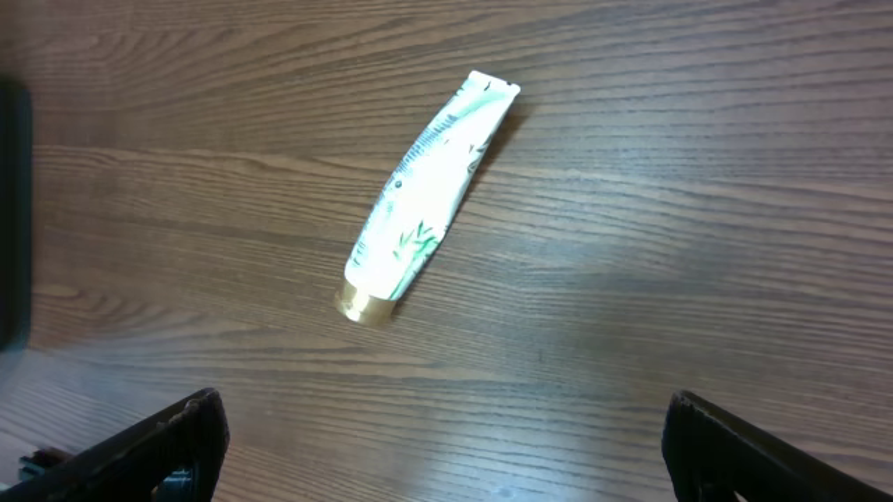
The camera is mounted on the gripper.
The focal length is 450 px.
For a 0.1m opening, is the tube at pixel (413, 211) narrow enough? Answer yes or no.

yes

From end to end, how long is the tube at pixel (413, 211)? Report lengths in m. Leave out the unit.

0.208

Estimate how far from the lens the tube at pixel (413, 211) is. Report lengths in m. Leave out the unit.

0.335

